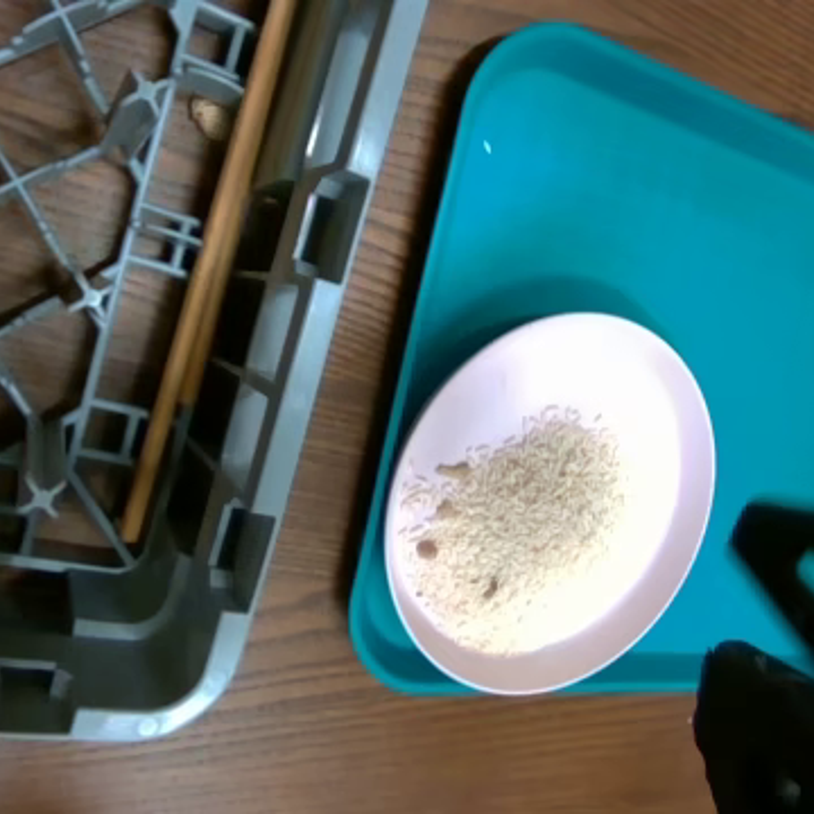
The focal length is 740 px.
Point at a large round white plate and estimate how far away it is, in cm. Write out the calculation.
Pixel: (582, 362)
Edge pixels: (487, 689), (611, 316)
Apparent size = √((611 - 487)² + (689 - 316)²) = 393 px
True size ≈ 18.6 cm
Depth = focal length × true size / apparent size = 740 × 18.6 / 393 = 35.0 cm
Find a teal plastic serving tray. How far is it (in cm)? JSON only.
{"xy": [647, 204], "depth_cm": 35.5}
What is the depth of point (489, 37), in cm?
31.1
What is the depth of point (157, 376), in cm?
27.7
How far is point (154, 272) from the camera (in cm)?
27.1
